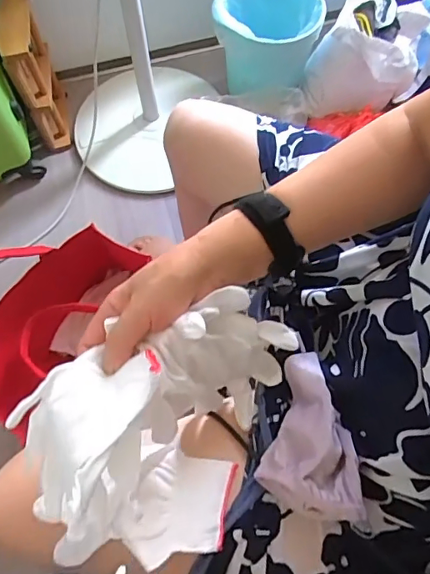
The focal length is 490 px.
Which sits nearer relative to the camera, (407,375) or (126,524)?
(407,375)

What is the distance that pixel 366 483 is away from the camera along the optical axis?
388 mm

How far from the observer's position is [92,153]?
114.0cm

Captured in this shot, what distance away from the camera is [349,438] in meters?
0.400

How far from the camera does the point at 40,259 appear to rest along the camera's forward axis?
81.5cm

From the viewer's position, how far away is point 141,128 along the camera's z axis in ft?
3.727

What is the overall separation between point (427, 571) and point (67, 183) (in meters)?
1.050

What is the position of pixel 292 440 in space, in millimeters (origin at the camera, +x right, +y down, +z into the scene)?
(59, 114, 395)

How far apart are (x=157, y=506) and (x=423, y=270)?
0.950 feet

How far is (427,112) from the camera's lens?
35.4 centimetres

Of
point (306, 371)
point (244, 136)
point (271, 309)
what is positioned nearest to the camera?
point (306, 371)

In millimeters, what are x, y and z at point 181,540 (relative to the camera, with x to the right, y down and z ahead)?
(-26, 190, 412)

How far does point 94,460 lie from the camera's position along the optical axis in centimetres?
33.7

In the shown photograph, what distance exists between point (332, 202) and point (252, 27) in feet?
2.535

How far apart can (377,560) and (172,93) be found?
3.553 feet

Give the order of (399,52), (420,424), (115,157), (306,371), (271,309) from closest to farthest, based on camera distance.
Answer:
(420,424)
(306,371)
(271,309)
(399,52)
(115,157)

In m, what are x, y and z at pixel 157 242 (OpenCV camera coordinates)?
(-0.123, -0.101, 1.047)

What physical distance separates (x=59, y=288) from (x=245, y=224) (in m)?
0.558

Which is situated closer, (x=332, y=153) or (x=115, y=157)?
(x=332, y=153)

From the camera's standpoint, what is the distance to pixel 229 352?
40.7cm

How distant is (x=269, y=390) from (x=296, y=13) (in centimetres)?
91.9

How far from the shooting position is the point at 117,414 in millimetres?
354

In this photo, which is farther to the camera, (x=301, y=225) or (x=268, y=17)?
(x=268, y=17)
